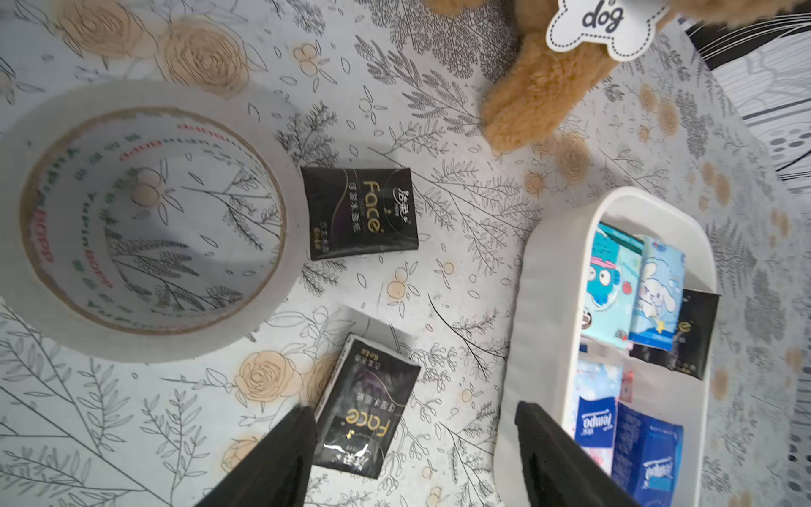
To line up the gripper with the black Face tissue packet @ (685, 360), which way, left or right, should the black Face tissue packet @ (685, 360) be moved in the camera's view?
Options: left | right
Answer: left
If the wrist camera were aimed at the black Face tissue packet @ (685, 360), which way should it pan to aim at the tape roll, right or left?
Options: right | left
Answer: left
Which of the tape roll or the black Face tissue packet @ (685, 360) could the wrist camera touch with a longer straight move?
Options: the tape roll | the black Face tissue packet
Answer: the black Face tissue packet
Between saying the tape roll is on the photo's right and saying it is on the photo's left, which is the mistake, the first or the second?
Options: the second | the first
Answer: the first
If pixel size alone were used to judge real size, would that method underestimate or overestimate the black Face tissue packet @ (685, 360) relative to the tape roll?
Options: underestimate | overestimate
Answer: underestimate
